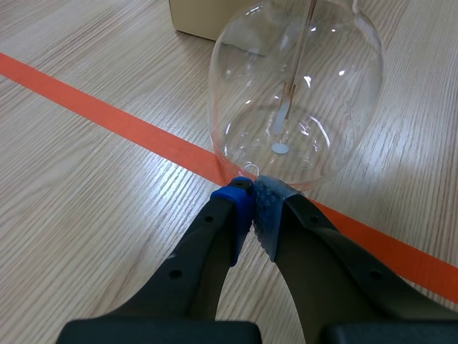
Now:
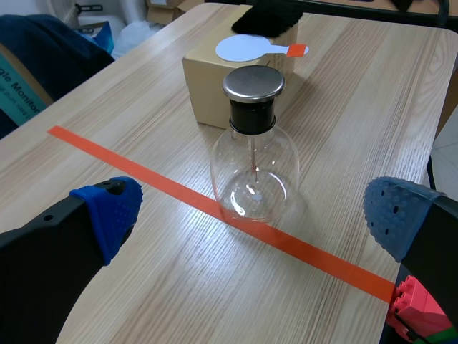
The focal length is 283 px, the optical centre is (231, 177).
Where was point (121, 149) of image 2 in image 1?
[48, 65]
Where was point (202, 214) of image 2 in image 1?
[188, 174]
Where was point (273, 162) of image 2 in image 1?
[346, 69]
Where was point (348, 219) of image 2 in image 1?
[433, 188]
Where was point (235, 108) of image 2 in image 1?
out of view
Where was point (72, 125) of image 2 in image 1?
out of view
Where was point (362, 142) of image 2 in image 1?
[432, 73]
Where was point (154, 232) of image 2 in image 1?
[100, 204]
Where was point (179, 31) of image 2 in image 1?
out of view
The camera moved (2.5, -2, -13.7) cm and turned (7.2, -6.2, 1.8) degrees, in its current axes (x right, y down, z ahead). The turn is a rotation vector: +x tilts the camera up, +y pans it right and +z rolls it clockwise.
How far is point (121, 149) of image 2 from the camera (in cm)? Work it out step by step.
In image 1: (48, 65)
Lens distortion: small
Without the rotation = (48, 65) rotated by (-7.2, 6.2, -1.8) degrees = (92, 114)
Parallax in y = 114 - 149 = -35 px
Pixels from centre = 114 - 177 = -63 px
Depth = (focal length * move down - pixels from centre * move ahead) / parallax = (283 * (-2) - (-63) * (-13.7)) / (-35) = (-566 - 863.1) / (-35) = -1429.1 / (-35) = 40.8 cm
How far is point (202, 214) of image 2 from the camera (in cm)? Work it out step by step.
In image 1: (188, 174)
Lens distortion: small
Without the rotation = (188, 174) rotated by (-7.2, 6.2, -1.8) degrees = (219, 210)
Parallax in x = 219 - 202 = 17 px
Pixels from centre = 219 - 231 = -12 px
Depth = (focal length * move right - pixels from centre * move ahead) / parallax = (283 * 2.5 - (-12) * (-13.7)) / 17 = (707.5 - 164.4) / 17 = 543.1 / 17 = 31.9 cm
